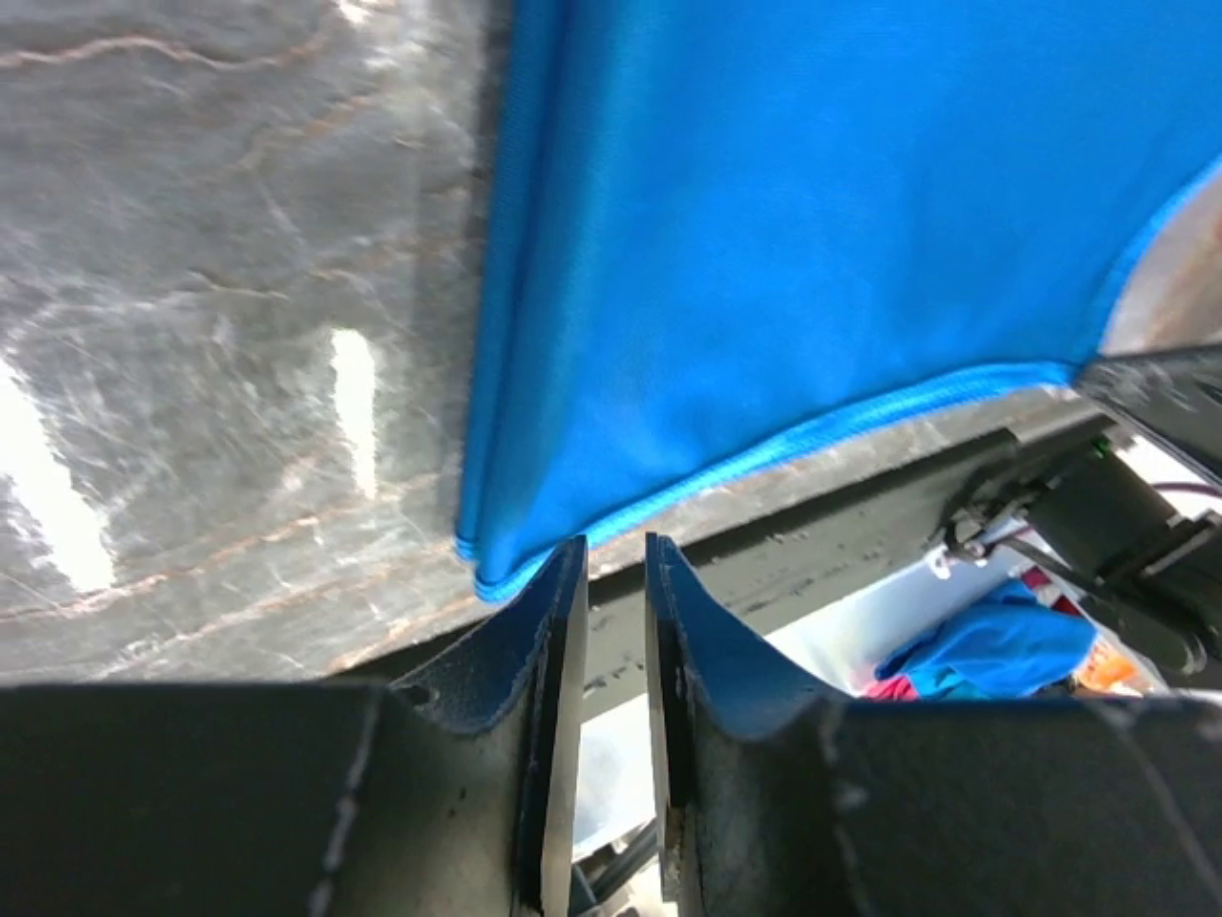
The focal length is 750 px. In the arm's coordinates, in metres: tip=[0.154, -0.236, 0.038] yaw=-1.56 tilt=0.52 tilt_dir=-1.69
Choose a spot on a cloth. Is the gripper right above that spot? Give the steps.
Cloth: pixel (791, 228)
Going straight down, the gripper lands at: (549, 456)
Offset right in the image ~ 0.060 m
Offset up in the image ~ 0.035 m
Image right, in the arm's axes = (cos(yaw), sin(yaw)) = (cos(-1.56), sin(-1.56)) = (0.011, -1.000)
Image up, in the arm's axes = (-sin(yaw), cos(yaw)) = (1.000, 0.011)
Move = offset right * image right + offset up * image up = 0.060 * (0.011, -1.000) + 0.035 * (1.000, 0.011) = (0.036, -0.060) m
Goal = tip + move = (0.154, -0.236) + (0.036, -0.060) = (0.190, -0.296) m
Length of the move = sqrt(0.036**2 + (-0.060)**2) = 0.070 m
Lined up (within 0.02 m)? 0.070 >= 0.02, so no
